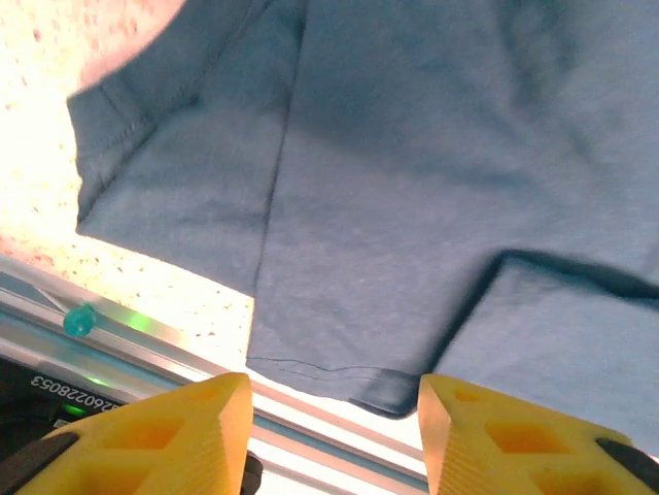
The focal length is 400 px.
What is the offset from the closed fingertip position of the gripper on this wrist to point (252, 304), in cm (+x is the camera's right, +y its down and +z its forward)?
(-3.6, -0.8, 8.8)

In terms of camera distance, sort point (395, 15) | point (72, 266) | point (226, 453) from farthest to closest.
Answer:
point (72, 266) → point (395, 15) → point (226, 453)

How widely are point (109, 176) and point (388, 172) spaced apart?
105 mm

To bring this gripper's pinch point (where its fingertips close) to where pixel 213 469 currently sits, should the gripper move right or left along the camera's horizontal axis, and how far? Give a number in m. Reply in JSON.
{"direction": "left", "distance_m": 0.021}

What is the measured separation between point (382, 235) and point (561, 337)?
0.345ft

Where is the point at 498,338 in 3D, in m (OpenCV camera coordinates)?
(0.082, 0.044, 0.192)

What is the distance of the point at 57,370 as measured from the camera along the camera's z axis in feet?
0.63

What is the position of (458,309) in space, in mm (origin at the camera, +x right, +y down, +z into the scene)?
(60, 29, 186)

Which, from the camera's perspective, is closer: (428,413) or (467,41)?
(428,413)

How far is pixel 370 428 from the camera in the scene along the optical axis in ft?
0.69

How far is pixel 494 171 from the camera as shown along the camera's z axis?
16.2cm

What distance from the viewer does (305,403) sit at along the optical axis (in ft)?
0.66

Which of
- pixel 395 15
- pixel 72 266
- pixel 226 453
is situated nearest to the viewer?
pixel 226 453

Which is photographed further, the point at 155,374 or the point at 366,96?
the point at 155,374

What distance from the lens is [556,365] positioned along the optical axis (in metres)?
0.20

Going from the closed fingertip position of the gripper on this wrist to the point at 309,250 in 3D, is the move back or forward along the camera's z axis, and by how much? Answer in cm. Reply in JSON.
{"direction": "forward", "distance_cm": 8.0}

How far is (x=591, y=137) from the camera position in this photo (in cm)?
15.8

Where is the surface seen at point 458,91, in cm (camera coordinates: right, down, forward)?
(4.9, -5.8, 15.0)

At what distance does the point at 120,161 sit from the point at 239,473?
113 millimetres

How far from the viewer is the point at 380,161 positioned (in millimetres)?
160

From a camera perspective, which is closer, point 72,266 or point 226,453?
point 226,453

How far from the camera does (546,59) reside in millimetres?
146

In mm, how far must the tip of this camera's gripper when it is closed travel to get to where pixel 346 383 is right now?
112

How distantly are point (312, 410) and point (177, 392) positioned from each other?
0.14 metres

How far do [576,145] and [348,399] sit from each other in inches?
6.07

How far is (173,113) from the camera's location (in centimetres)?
14.1

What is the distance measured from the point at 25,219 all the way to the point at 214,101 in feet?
0.31
